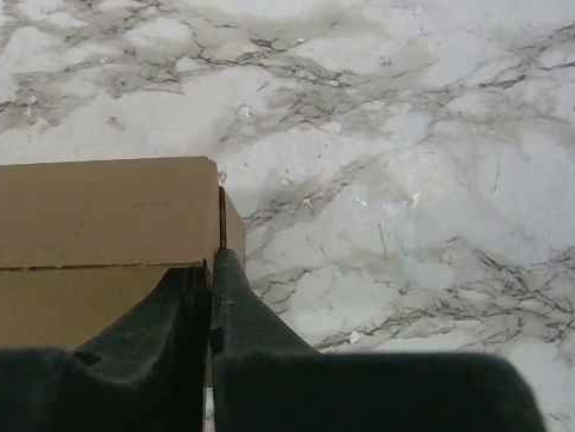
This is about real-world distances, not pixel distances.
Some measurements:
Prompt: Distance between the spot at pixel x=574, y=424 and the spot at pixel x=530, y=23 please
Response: The distance is about 10.1 in.

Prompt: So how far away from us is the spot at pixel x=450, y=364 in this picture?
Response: Its depth is about 1.4 in.

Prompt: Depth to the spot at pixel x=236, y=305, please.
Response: About 3.9 in from the camera.

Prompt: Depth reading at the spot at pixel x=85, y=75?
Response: Somewhere near 13.1 in.

